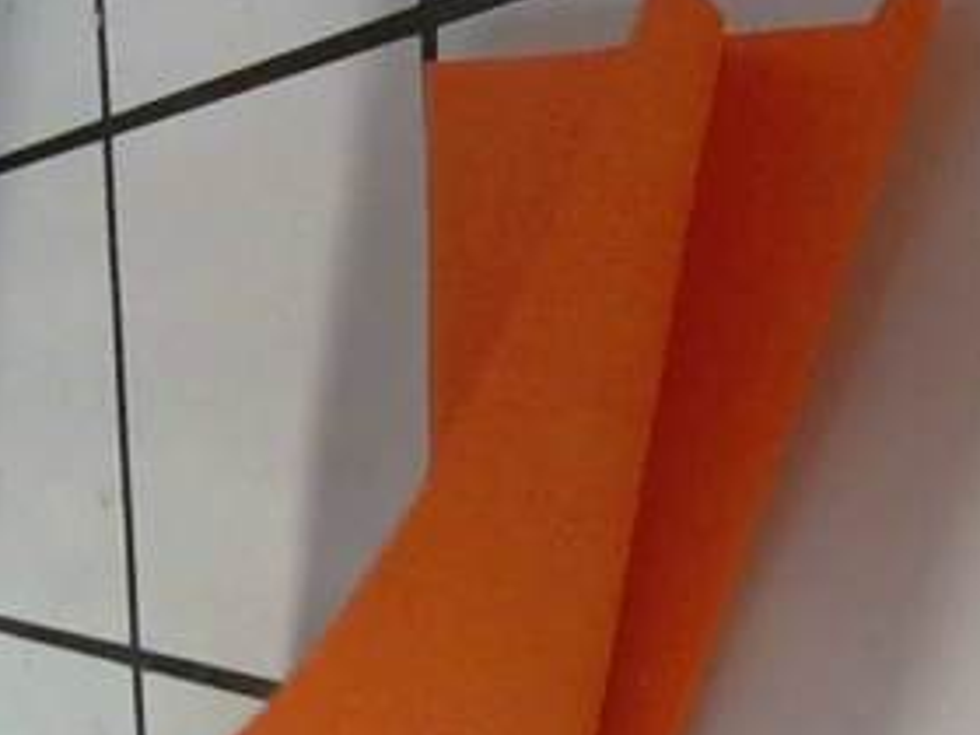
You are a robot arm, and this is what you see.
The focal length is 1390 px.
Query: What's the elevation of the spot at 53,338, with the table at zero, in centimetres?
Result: It's 0.0 cm up.
